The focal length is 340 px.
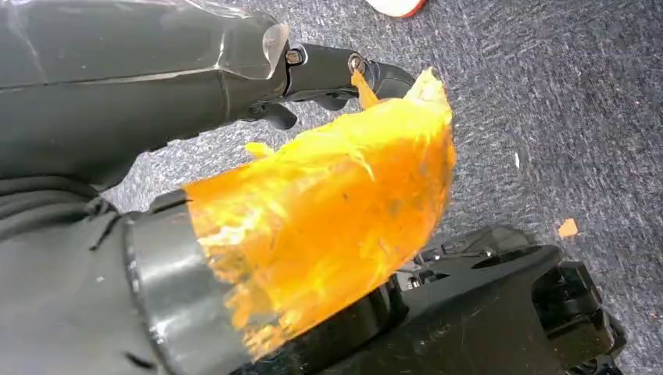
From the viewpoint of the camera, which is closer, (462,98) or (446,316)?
(446,316)

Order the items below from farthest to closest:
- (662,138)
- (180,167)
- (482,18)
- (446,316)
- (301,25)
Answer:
(180,167) > (301,25) > (482,18) > (662,138) > (446,316)

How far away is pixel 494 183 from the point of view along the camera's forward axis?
1.853ft

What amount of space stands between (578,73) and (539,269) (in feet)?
1.59

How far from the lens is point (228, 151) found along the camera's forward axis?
88.1 cm

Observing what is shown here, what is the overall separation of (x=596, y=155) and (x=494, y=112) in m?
0.16

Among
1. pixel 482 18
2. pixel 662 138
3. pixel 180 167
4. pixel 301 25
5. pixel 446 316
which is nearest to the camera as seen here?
pixel 446 316

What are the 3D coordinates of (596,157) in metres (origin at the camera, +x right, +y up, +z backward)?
(0.394, 0.047, -0.497)

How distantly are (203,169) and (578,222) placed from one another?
839 millimetres

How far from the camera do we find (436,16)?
2.035 feet

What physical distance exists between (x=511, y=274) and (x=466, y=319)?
4.9 cm

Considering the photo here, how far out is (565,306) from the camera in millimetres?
183

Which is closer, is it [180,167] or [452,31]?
[452,31]

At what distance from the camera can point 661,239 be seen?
0.46 metres

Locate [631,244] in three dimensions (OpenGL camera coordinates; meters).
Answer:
(0.427, -0.078, -0.477)

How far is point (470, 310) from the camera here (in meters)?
0.13

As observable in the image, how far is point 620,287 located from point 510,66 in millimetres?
372

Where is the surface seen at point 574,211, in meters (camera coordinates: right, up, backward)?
(0.369, -0.033, -0.509)

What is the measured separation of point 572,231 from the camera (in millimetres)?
510

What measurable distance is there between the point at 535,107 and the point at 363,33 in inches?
13.97

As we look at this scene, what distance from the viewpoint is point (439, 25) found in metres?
0.62

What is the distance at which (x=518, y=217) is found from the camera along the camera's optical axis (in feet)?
1.79
